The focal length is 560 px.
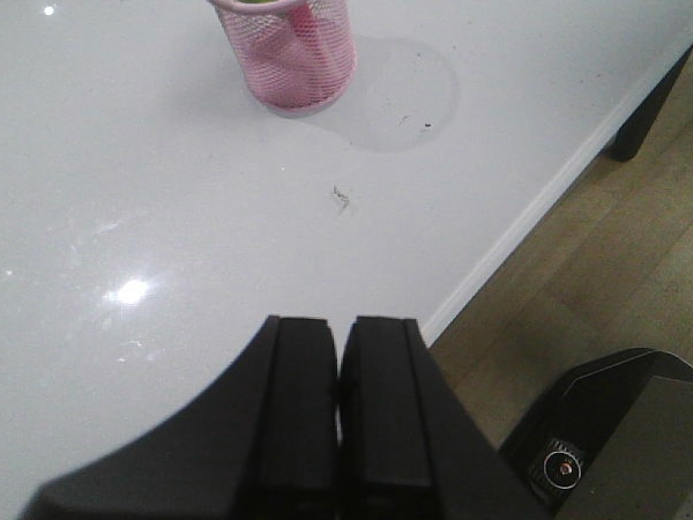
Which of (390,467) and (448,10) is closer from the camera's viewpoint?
(390,467)

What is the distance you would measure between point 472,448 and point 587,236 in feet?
3.406

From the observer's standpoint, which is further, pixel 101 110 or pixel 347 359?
pixel 101 110

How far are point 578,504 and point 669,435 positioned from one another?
155 mm

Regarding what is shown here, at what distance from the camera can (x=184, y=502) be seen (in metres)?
0.063

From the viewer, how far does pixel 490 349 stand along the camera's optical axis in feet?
3.229

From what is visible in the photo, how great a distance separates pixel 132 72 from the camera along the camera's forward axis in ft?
1.357

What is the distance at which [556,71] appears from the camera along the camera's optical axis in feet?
1.209

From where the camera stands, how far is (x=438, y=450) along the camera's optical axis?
78 mm

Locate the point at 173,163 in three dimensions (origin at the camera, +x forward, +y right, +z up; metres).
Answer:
(0.381, -0.117, 0.065)

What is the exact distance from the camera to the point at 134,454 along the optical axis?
71 mm

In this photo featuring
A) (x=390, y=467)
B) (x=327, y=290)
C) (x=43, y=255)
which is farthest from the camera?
(x=43, y=255)

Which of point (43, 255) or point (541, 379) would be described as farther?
point (541, 379)

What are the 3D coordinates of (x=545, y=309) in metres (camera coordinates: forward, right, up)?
(0.995, 0.345, -0.084)

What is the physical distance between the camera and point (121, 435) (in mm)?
322

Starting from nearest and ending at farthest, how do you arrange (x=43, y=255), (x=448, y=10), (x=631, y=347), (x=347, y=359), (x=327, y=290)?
(x=347, y=359), (x=327, y=290), (x=43, y=255), (x=448, y=10), (x=631, y=347)

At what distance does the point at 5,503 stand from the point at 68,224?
0.166 meters

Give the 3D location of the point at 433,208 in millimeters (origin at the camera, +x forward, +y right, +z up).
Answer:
(346, 53, 32)

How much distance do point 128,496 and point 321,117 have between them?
339 mm

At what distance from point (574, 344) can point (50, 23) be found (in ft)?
2.876

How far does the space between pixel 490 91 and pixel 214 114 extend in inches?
7.42

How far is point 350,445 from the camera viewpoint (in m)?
0.083

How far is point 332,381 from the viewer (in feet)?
0.314
